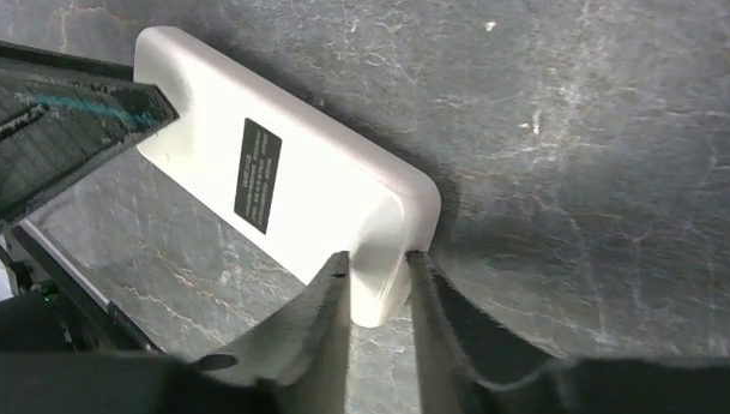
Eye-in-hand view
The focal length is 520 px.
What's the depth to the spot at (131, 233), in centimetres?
It's 29.2 centimetres away.
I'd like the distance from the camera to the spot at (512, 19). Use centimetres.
Around 12.2 centimetres.
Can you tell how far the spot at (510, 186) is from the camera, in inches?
Its depth is about 5.3 inches.
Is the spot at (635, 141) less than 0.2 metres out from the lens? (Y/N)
Y.
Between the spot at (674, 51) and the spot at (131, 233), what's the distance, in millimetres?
~275 millimetres
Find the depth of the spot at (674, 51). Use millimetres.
I'd say 102 millimetres.
